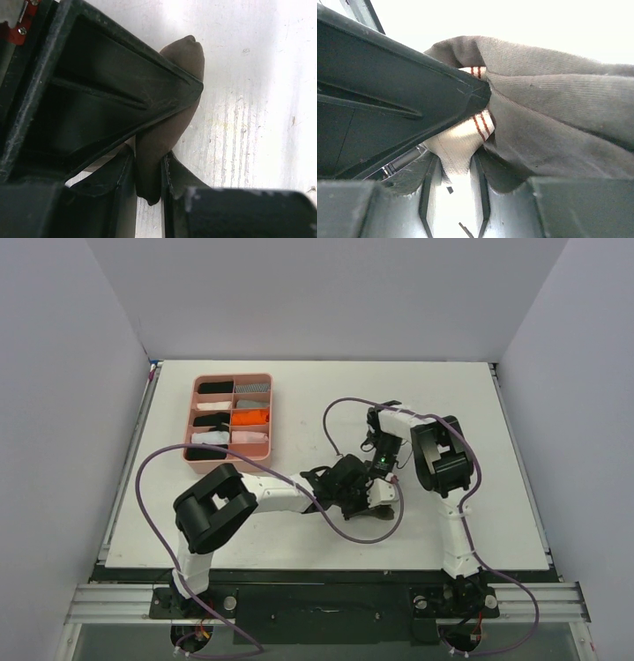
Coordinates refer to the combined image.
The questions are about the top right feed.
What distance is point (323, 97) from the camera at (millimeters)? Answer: Depth: 62 millimeters.
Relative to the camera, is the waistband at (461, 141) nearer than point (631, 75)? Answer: No.
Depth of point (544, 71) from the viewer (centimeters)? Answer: Close to 8 centimeters.
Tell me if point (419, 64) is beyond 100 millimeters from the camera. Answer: No.
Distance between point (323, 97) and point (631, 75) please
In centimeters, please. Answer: 9 centimeters or so.
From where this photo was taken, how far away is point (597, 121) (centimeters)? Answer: Somewhere near 6 centimeters.
